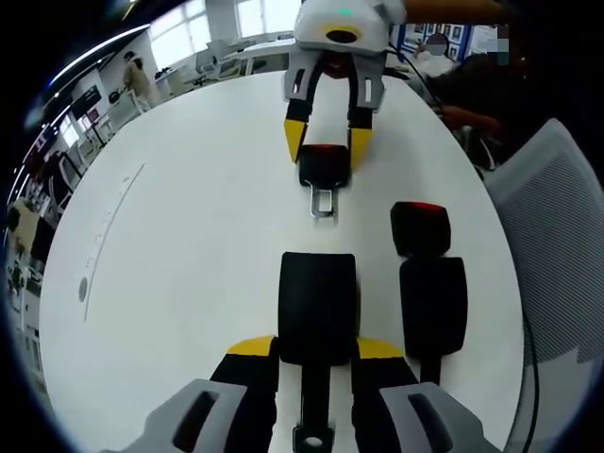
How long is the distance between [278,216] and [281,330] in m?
0.11

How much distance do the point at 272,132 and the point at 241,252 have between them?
0.19m

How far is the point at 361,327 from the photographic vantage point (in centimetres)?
14.2

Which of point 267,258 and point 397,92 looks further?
point 397,92

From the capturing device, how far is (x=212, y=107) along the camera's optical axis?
0.34m

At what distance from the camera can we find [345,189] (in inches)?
7.95

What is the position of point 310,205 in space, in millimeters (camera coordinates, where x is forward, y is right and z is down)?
(193, -2, -35)

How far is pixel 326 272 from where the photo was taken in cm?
12.5

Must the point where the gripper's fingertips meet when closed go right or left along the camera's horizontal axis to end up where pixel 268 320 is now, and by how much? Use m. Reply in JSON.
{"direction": "left", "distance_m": 0.038}

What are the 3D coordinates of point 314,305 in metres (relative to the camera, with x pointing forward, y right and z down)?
(0.113, 0.001, 0.038)

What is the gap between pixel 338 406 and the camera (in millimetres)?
114

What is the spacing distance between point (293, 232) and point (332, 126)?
18.4 centimetres

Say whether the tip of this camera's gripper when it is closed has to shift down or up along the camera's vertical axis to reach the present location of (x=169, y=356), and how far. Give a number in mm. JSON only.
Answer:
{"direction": "down", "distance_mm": 49}

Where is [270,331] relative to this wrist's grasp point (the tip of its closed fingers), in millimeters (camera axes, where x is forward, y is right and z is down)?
(27, -36, 12)

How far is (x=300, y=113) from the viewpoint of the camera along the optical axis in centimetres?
17.4

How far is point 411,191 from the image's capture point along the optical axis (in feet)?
0.66

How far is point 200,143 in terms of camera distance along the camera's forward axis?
0.26m

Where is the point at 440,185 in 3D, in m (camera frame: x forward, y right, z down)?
(0.207, 0.160, -0.070)

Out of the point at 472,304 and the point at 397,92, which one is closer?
the point at 472,304

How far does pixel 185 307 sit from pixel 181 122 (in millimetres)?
417

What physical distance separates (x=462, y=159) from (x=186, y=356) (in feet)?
1.43

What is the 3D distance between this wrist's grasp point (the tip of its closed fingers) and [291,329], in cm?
1.8

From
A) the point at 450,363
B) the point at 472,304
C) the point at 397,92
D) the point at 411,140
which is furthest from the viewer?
the point at 397,92

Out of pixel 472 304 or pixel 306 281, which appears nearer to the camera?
pixel 306 281

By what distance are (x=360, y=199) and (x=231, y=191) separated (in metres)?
0.14

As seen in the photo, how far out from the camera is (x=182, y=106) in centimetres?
38.7

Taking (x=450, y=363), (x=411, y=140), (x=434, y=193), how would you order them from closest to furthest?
(x=450, y=363) < (x=434, y=193) < (x=411, y=140)
